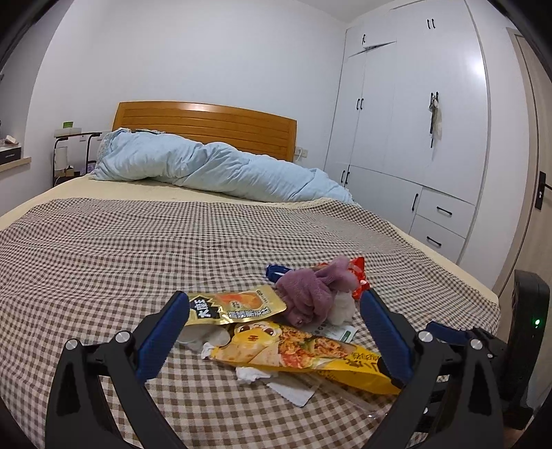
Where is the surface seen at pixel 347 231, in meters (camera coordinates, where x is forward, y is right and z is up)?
(0.730, 0.254, -0.023)

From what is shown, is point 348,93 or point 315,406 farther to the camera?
point 348,93

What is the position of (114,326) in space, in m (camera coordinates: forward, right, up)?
(0.170, -0.185, -0.114)

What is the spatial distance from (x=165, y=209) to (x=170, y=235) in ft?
0.694

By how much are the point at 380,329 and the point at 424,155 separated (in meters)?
1.517

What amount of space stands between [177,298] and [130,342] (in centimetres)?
4.0

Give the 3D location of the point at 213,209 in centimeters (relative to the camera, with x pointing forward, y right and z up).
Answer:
(68.7, -20.9, 4.9)

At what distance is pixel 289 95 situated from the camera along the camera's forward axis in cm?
190.9

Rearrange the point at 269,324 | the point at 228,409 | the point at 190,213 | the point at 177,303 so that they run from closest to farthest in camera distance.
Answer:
the point at 177,303 < the point at 228,409 < the point at 269,324 < the point at 190,213

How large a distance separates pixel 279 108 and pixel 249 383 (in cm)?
220.7

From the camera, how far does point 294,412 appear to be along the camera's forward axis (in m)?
0.136

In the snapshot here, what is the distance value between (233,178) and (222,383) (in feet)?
2.627

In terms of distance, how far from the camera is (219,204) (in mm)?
748

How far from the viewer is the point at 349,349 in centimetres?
18.4

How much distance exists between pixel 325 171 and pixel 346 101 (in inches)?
33.16

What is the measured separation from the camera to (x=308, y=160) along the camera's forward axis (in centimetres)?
222.3

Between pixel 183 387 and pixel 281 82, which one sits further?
pixel 281 82

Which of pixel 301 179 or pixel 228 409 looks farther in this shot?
pixel 301 179

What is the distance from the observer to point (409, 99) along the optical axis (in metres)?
1.180

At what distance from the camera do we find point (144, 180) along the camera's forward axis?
100.4cm

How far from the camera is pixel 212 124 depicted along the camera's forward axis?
5.610 ft

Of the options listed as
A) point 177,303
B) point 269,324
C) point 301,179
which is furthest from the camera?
point 301,179

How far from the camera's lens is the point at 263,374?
164 millimetres
